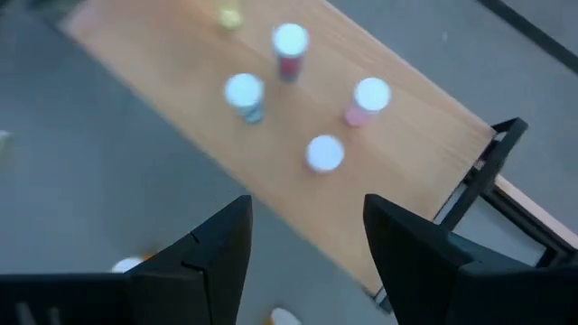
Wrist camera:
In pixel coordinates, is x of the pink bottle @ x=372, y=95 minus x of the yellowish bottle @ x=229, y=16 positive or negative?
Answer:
positive
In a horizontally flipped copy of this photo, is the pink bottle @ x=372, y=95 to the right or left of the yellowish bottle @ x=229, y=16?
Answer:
left
